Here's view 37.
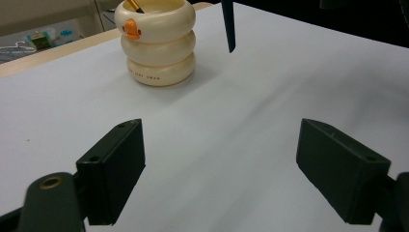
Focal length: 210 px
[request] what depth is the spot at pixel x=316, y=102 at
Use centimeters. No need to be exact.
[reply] about 28 cm
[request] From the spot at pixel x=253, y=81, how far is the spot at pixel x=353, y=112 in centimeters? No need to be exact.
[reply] about 14 cm
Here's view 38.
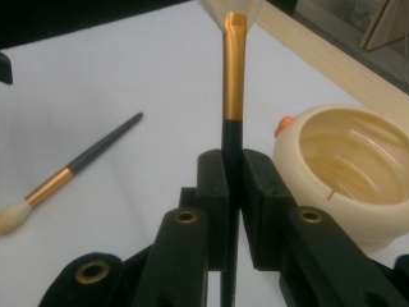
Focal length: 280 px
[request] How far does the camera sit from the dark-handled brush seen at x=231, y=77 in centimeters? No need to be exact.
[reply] about 9 cm
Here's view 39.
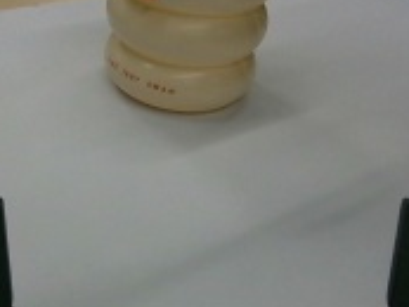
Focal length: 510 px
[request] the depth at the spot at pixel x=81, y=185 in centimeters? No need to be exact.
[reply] about 26 cm
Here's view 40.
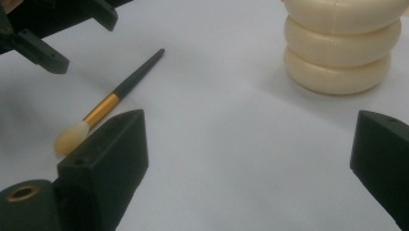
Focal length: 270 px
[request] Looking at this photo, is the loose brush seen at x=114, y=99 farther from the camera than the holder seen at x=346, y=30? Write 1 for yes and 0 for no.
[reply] 1
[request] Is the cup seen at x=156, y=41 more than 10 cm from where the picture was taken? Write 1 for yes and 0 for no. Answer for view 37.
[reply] 1
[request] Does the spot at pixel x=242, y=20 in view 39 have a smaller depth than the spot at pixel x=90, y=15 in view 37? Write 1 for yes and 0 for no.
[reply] 1
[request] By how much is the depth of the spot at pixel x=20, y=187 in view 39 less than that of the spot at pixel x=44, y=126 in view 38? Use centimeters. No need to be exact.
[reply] 7 cm
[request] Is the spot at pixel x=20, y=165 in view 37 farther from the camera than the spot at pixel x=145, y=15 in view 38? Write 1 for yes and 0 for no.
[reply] 0
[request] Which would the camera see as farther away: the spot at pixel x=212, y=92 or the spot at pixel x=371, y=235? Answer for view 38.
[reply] the spot at pixel x=212, y=92
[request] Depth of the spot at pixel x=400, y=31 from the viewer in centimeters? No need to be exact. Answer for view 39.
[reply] about 51 cm
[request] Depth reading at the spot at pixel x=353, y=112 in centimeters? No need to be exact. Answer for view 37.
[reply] about 27 cm
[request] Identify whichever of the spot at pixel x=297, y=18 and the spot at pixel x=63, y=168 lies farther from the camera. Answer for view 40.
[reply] the spot at pixel x=297, y=18
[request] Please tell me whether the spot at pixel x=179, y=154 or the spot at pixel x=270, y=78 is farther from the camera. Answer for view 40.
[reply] the spot at pixel x=270, y=78
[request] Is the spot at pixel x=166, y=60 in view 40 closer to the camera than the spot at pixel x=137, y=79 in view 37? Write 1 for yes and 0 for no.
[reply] 0
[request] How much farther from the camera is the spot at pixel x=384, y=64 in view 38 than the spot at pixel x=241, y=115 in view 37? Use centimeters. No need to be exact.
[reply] 124 cm
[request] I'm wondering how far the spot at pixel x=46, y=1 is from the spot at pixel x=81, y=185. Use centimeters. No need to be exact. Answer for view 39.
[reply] about 30 cm
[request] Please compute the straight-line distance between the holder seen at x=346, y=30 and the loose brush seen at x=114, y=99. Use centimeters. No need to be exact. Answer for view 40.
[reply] about 24 cm
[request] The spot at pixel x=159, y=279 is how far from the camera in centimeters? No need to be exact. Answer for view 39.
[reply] about 22 cm
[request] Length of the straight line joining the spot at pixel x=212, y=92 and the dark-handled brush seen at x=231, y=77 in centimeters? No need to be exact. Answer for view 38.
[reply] about 28 cm
